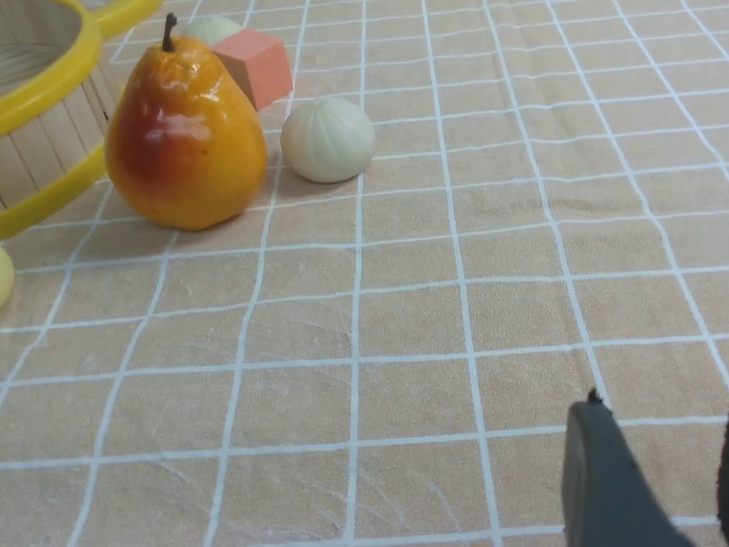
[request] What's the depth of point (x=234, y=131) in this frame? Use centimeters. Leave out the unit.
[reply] 32.7
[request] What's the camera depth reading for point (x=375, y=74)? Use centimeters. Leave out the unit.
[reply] 46.6
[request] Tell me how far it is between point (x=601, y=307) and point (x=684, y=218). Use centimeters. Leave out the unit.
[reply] 7.3
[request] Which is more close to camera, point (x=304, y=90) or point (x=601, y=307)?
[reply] point (x=601, y=307)
